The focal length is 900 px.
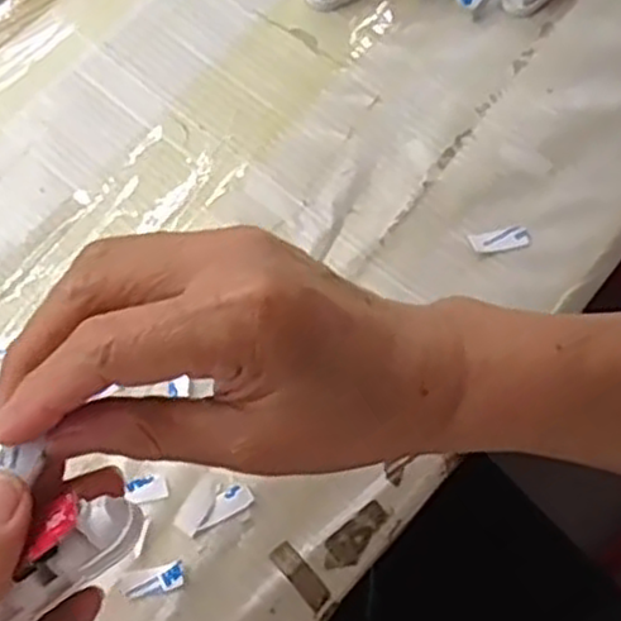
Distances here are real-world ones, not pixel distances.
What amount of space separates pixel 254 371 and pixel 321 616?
0.152 metres

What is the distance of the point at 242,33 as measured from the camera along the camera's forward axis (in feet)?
1.531

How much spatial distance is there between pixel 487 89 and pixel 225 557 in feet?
0.864

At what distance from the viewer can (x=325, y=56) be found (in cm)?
46.3

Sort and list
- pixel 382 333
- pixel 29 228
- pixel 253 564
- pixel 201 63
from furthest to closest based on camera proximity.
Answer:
pixel 201 63, pixel 29 228, pixel 253 564, pixel 382 333

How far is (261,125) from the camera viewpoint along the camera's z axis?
1.458ft

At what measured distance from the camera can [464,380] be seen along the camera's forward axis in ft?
0.924

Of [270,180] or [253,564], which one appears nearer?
[253,564]

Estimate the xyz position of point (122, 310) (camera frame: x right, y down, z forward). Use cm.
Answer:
(-5.2, 0.0, 24.6)

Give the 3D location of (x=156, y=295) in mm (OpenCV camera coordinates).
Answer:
(-44, -4, 254)

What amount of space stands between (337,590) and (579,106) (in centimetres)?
26.3

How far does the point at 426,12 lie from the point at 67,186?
0.678ft

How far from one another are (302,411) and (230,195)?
19.4 cm

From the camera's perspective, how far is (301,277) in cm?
25.5

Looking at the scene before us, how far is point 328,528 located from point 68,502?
0.136 metres

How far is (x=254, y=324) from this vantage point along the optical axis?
0.790ft

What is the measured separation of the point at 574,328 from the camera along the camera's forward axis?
0.299 m

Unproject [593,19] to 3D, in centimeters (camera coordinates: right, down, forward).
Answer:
(14.4, -14.7, 47.4)

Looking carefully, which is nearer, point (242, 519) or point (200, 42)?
point (242, 519)

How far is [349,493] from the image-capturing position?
0.369 m

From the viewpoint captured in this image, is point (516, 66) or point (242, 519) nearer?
point (242, 519)

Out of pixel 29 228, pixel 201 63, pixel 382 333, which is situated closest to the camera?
pixel 382 333

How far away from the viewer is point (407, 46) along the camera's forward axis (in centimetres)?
46.8
